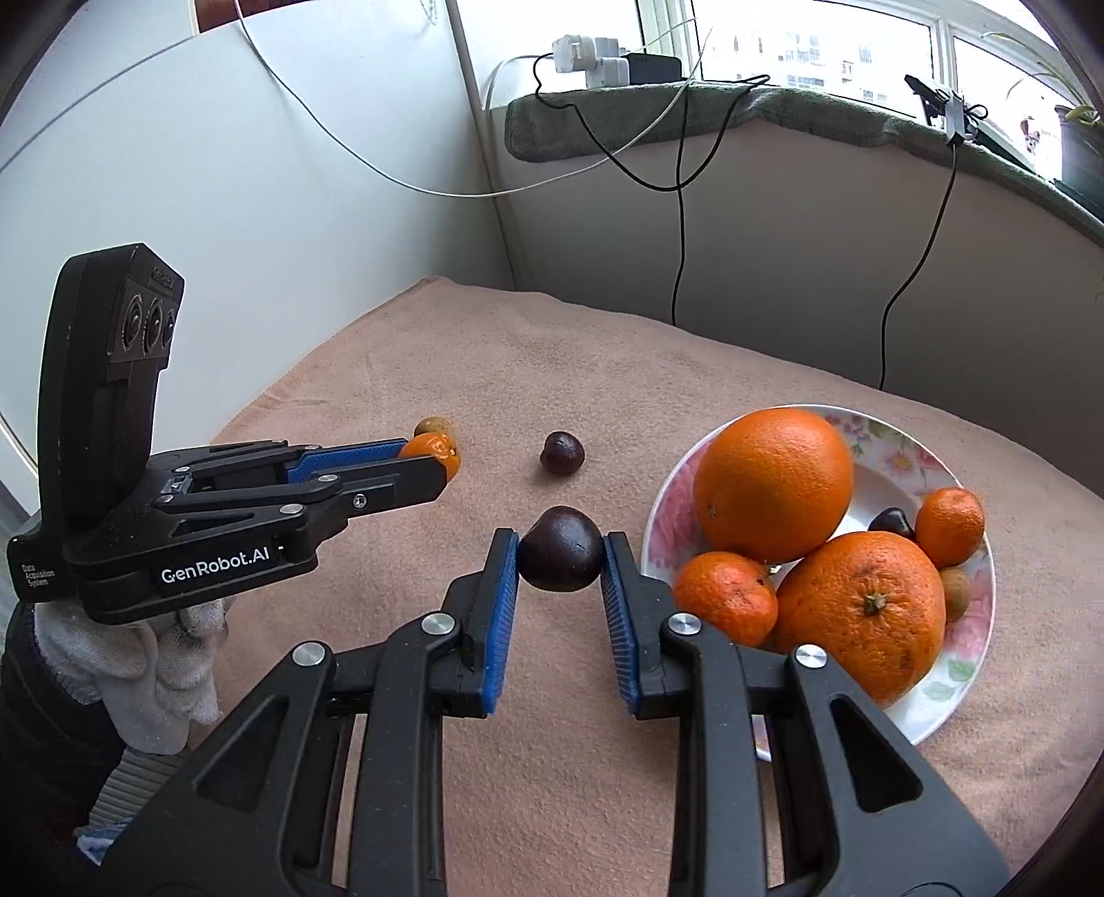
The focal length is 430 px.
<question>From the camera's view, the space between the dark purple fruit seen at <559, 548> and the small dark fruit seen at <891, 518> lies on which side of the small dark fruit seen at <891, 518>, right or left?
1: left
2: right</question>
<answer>1</answer>
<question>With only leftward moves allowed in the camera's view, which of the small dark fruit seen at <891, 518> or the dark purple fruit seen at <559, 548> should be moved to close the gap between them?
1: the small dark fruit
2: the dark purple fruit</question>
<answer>1</answer>
